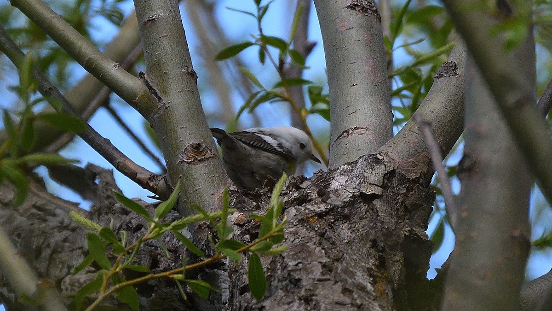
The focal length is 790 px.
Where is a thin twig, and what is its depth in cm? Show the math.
Pixel: (174, 270)
Edges: (85, 310), (280, 234)
Size in the image = √((280 - 85)² + (310 - 234)²) = 209 px
Real size ≈ 19.1 cm
Depth = focal length × real size / size in the image = 790 × 19.1 / 209 = 72.2 cm
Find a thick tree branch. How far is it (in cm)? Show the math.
Pixel: (436, 114)
Edges: (405, 170), (464, 45)
Size in the image = √((464 - 405)² + (170 - 45)²) = 138 px
Real size ≈ 16.0 cm
Depth = focal length × real size / size in the image = 790 × 16.0 / 138 = 91.6 cm
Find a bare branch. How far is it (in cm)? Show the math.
Pixel: (438, 166)
Edges: (417, 114), (455, 225)
Size in the image = √((455 - 417)² + (225 - 114)²) = 117 px
Real size ≈ 9.8 cm
Depth = focal length × real size / size in the image = 790 × 9.8 / 117 = 66.2 cm
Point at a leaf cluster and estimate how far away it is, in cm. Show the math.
Pixel: (157, 229)
Edges: (74, 269), (282, 231)
Size in the image = √((282 - 74)² + (269 - 231)²) = 211 px
Real size ≈ 19.4 cm
Depth = focal length × real size / size in the image = 790 × 19.4 / 211 = 72.6 cm
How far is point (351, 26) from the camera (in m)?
1.067
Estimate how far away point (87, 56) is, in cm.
97.1
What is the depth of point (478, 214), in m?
0.597
